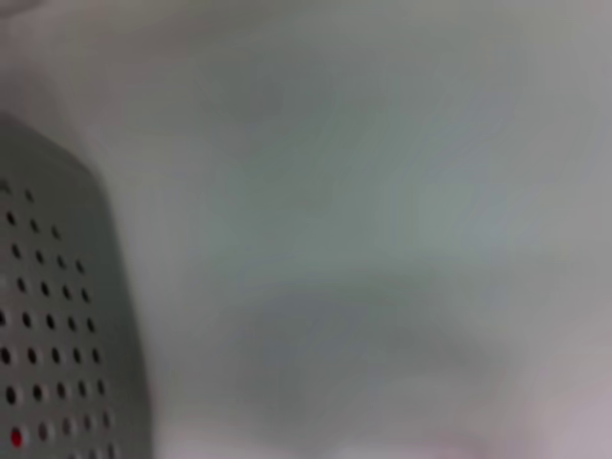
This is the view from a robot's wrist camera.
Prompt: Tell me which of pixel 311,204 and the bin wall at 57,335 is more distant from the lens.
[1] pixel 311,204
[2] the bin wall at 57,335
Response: [1]

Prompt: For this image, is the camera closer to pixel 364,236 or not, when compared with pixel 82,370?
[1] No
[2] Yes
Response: [1]

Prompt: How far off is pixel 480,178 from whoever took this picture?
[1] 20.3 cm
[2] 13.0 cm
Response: [1]

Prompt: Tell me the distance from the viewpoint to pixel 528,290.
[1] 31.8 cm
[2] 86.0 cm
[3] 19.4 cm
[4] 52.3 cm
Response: [3]

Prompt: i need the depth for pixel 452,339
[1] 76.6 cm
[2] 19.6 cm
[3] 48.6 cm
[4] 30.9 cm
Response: [2]

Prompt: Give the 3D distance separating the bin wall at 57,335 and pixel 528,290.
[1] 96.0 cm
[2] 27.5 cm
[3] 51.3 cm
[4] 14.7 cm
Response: [4]

